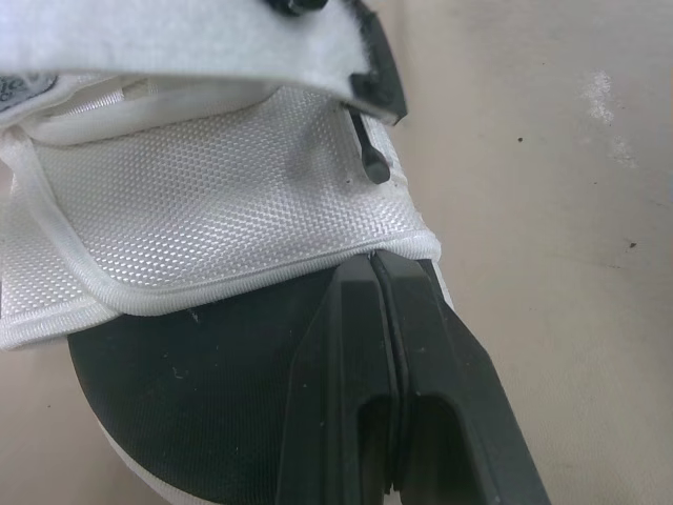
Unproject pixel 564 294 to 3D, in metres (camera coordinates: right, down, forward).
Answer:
(0.065, 0.012, 0.117)

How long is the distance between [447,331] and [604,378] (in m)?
0.073

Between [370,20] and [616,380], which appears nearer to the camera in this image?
[370,20]

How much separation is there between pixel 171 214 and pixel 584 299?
113 mm

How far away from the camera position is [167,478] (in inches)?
3.45

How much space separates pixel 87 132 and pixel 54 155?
0.45 inches

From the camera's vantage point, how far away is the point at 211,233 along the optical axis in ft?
0.310

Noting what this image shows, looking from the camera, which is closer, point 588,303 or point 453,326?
point 453,326

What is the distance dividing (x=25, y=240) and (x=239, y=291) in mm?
57

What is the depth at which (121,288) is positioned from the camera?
0.094 meters

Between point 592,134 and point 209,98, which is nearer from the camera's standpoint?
point 209,98

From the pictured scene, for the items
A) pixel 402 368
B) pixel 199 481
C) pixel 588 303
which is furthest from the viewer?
pixel 588 303

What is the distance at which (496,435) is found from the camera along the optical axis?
53 mm

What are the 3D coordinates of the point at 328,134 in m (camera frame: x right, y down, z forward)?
(-0.002, -0.029, 0.099)

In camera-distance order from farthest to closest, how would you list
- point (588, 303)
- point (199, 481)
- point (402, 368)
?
1. point (588, 303)
2. point (199, 481)
3. point (402, 368)

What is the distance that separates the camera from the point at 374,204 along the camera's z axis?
0.314ft

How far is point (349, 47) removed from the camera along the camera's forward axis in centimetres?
6.4

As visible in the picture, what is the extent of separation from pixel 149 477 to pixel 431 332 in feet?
0.234

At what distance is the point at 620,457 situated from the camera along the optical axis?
0.104 m

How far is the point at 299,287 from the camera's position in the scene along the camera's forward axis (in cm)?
9.3

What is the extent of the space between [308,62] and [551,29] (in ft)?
0.416

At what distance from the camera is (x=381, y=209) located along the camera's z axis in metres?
0.096

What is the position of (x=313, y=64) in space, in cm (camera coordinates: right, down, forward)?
(-0.4, -2.8, 6.2)
